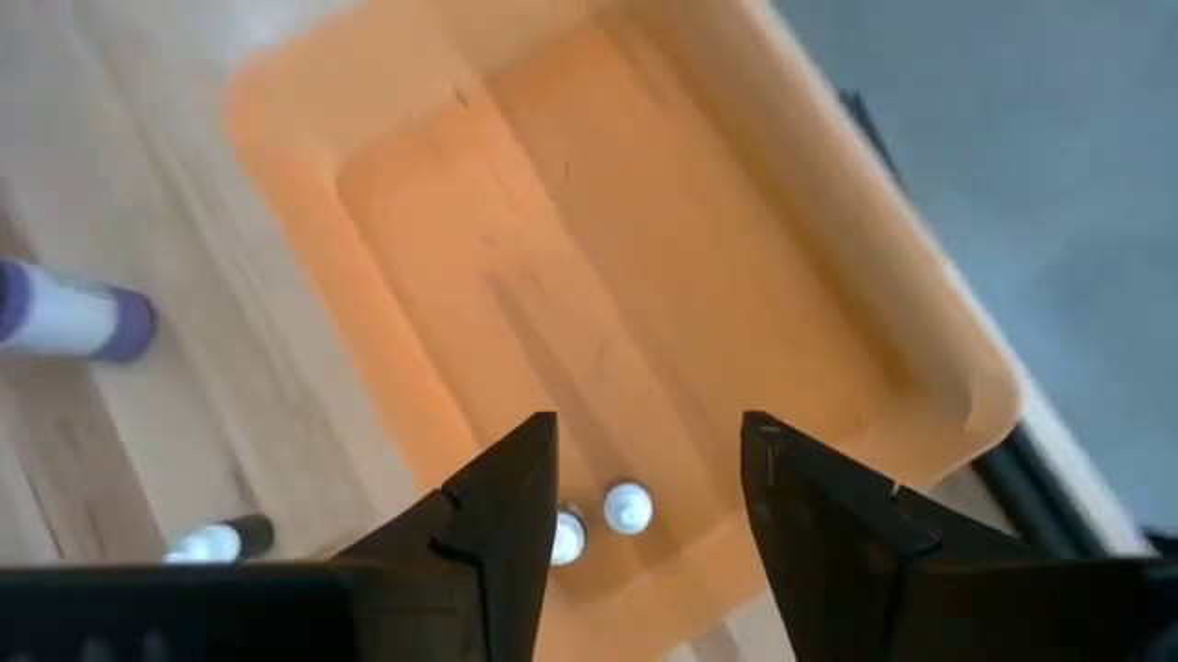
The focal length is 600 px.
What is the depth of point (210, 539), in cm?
22.4
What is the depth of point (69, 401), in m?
0.269
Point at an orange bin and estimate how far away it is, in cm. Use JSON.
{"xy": [612, 241], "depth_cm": 27.2}
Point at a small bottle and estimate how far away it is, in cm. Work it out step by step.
Pixel: (70, 315)
Edges: (71, 356), (79, 279)
Size in the image = √((79 - 71)² + (356 - 279)²) = 77 px
Real size ≈ 3.1 cm
Distance from the camera = focal length · real size / size in the image = 600 · 3.1 / 77 = 24.2 cm
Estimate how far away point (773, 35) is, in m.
0.227
